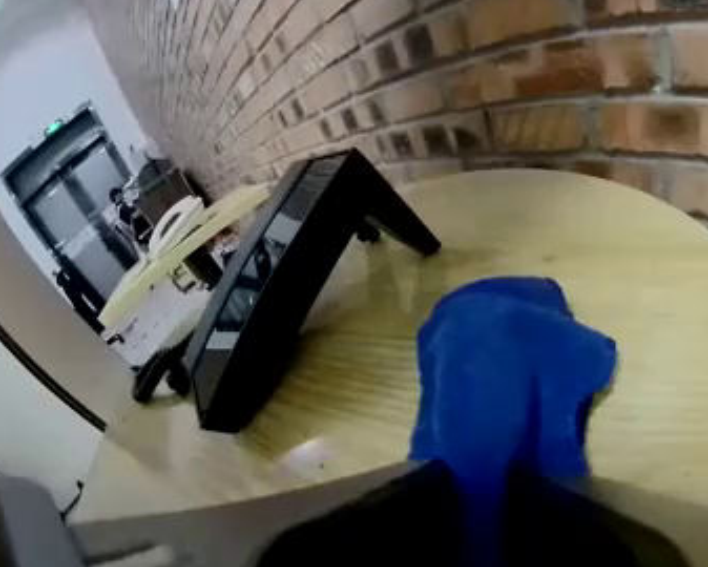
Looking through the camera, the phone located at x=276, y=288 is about 20.0 cm away.
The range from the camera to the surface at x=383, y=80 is 42.7 cm.
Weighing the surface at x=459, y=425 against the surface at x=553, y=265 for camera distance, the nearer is the surface at x=459, y=425.
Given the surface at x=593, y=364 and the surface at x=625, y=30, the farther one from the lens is the surface at x=625, y=30.
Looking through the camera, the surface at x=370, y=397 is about 17.2 cm away.
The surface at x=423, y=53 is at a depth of 34.1 cm.
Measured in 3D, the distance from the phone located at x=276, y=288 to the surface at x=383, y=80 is 37.8 cm.
